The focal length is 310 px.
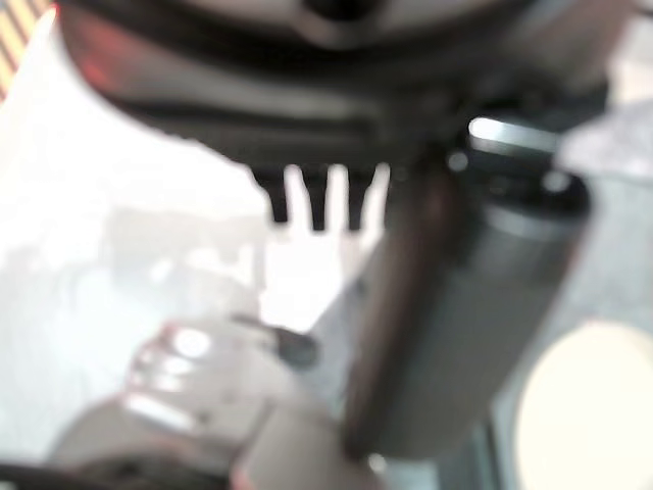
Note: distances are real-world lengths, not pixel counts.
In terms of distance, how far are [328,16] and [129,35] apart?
0.026 m

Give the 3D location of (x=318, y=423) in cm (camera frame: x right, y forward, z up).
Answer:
(-1.1, 16.0, -8.5)

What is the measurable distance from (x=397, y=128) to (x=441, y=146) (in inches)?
0.40

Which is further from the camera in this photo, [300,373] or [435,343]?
[300,373]

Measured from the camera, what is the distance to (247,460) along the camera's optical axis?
0.133 metres

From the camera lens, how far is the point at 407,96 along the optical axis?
0.043m

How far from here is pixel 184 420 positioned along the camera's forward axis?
6.10 inches

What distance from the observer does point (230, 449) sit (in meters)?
0.140

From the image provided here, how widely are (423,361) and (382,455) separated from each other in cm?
3.9

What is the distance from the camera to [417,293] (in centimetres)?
6.2

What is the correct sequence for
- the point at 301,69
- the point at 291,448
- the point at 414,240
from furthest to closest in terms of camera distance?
the point at 291,448 > the point at 414,240 > the point at 301,69

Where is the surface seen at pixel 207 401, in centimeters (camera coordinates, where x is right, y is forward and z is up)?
(-7.3, 16.9, -7.8)

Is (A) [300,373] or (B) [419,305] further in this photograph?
(A) [300,373]

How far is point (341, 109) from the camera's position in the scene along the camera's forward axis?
0.047m

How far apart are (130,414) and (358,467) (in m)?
0.114

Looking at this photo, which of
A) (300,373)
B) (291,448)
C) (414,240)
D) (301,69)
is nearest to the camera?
(301,69)

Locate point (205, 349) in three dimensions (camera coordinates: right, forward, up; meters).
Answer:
(-0.087, 0.199, -0.059)

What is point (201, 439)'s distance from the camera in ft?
0.474

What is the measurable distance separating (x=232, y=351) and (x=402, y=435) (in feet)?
0.527

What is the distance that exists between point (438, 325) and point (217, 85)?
58mm

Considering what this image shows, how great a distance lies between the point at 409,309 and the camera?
0.065 meters

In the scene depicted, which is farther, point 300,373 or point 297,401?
point 300,373

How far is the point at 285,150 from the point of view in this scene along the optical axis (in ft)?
0.206
